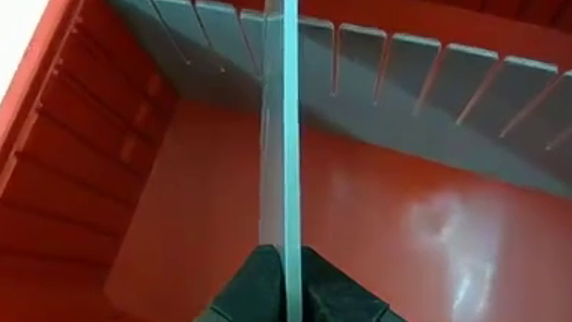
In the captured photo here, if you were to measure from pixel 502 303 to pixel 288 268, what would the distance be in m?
0.40

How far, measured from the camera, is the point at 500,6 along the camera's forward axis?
489 millimetres

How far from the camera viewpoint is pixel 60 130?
0.33 meters

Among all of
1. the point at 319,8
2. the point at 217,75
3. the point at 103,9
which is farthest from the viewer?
the point at 319,8

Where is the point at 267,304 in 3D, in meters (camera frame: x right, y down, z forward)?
(-0.003, 0.022, 0.075)

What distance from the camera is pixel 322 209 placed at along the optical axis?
1.508 feet

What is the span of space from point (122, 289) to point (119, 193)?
95 mm

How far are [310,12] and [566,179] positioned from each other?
0.28 metres

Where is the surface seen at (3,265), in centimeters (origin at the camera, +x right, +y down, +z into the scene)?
(-18.8, 6.9, 30.3)

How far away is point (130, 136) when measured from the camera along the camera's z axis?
424 millimetres

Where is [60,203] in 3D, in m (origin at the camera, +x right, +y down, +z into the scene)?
(-0.169, 0.032, 0.349)

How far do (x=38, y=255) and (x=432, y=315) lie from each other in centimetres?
32.5

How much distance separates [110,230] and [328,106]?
0.23 meters

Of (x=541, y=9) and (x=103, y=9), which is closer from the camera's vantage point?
(x=103, y=9)

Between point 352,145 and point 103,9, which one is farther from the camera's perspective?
point 352,145

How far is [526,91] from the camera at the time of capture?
12.43 inches

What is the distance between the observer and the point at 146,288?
1.468 ft

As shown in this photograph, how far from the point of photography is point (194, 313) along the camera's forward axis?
43.8cm

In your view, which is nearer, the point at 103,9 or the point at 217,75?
the point at 103,9

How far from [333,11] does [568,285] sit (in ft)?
1.09

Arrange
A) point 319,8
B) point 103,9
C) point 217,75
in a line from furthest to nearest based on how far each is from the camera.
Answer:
point 319,8 > point 217,75 > point 103,9

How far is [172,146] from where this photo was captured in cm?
48.8

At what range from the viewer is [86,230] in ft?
1.29
